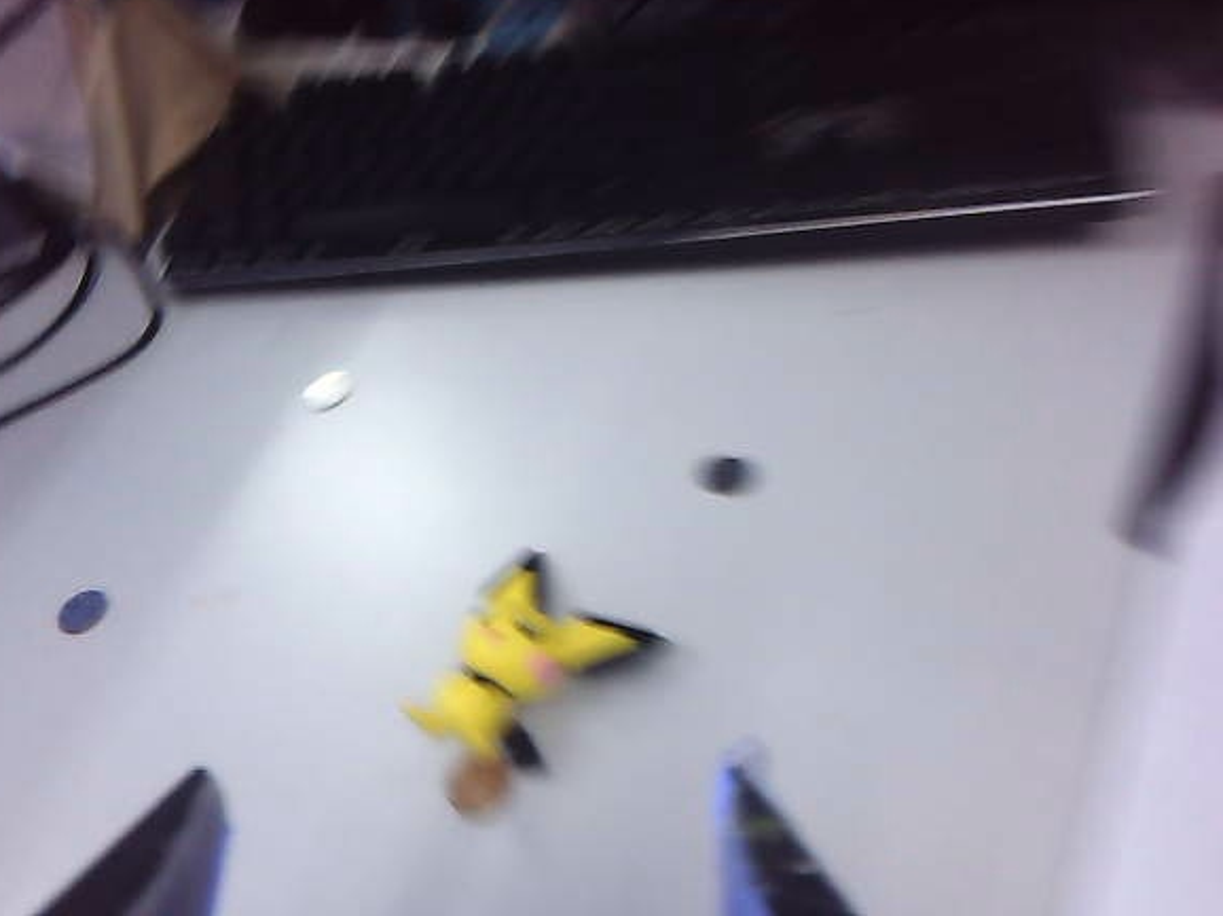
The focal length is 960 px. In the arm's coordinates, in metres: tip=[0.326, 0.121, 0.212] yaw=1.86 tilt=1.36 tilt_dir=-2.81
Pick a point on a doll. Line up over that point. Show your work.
Doll: at (515, 675)
Where the gripper would land: below the image
Offset right in the image ~ -0.043 m
Offset up in the image ~ 0.112 m
Image right, in the arm's axes = (cos(yaw), sin(yaw)) = (cos(1.86), sin(1.86)) = (-0.285, 0.958)
Image up, in the arm's axes = (-sin(yaw), cos(yaw)) = (-0.958, -0.285)
Move = offset right * image right + offset up * image up = -0.043 * (-0.285, 0.958) + 0.112 * (-0.958, -0.285) = (-0.095, -0.073) m
Target = tip + move = (0.326, 0.121) + (-0.095, -0.073) = (0.231, 0.048) m
Length of the move = sqrt((-0.095)**2 + (-0.073)**2) = 0.120 m
Lined up to begin with (within 0.02 m)? 0.120 >= 0.02, so no
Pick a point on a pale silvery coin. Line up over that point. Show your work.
Pale silvery coin: at (329, 392)
Where the gripper would land: below the image
Offset right in the image ~ -0.137 m
Offset up in the image ~ 0.265 m
Image right, in the arm's axes = (cos(yaw), sin(yaw)) = (cos(1.86), sin(1.86)) = (-0.285, 0.958)
Image up, in the arm's axes = (-sin(yaw), cos(yaw)) = (-0.958, -0.285)
Move = offset right * image right + offset up * image up = -0.137 * (-0.285, 0.958) + 0.265 * (-0.958, -0.285) = (-0.215, -0.207) m
Target = tip + move = (0.326, 0.121) + (-0.215, -0.207) = (0.111, -0.086) m
Length of the move = sqrt((-0.215)**2 + (-0.207)**2) = 0.298 m
Lined up to begin with (within 0.02 m)? 0.298 >= 0.02, so no
